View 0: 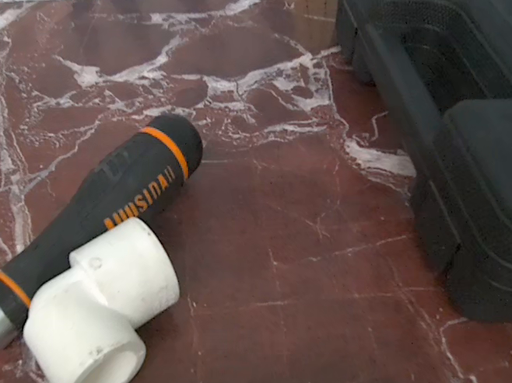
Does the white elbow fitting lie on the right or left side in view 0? left
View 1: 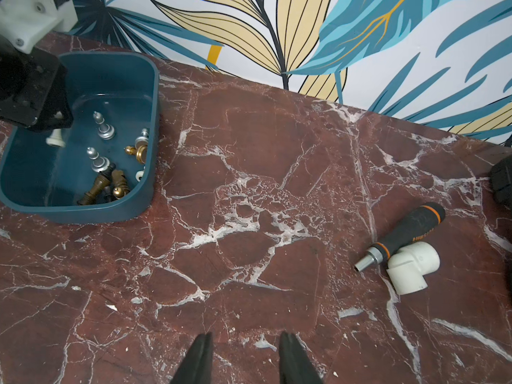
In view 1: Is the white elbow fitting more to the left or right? right
